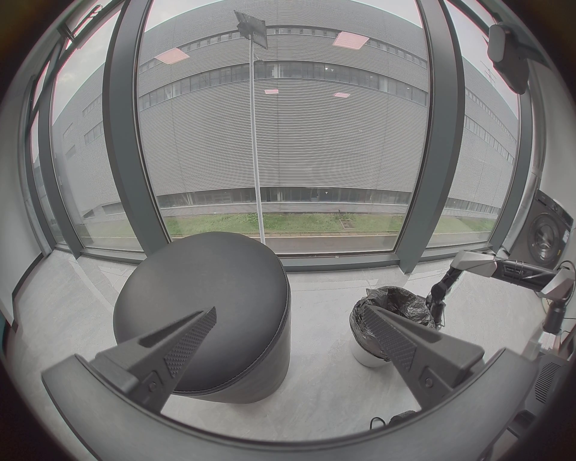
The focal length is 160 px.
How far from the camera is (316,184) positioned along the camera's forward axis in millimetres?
689

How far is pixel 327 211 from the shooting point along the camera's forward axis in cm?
76.1

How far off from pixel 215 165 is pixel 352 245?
82.8cm

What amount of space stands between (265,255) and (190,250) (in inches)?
6.07

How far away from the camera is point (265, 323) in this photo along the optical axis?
178 mm

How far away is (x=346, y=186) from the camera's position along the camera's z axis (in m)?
0.69

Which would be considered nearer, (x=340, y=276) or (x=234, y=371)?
(x=234, y=371)

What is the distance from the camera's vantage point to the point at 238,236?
0.34 m

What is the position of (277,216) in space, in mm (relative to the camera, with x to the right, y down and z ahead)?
(-52, -76, 768)

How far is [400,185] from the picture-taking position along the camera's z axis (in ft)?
2.24

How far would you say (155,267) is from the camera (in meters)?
0.23

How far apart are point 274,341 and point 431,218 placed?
853 mm

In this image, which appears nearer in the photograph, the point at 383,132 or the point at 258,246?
the point at 258,246

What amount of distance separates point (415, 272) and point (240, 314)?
1.05 metres

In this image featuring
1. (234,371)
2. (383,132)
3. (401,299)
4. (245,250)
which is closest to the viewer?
(234,371)

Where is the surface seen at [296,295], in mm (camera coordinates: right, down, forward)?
(39, 307, 715)

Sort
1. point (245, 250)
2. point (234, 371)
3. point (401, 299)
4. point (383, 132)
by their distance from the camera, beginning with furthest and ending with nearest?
point (383, 132)
point (401, 299)
point (245, 250)
point (234, 371)

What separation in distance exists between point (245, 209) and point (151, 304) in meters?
0.61

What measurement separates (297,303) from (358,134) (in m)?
0.80

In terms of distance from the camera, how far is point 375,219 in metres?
0.79

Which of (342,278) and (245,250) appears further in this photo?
(342,278)

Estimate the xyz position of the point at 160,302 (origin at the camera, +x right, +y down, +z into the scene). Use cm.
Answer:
(-19.5, 10.8, 18.2)

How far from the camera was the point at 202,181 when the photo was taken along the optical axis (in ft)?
2.17
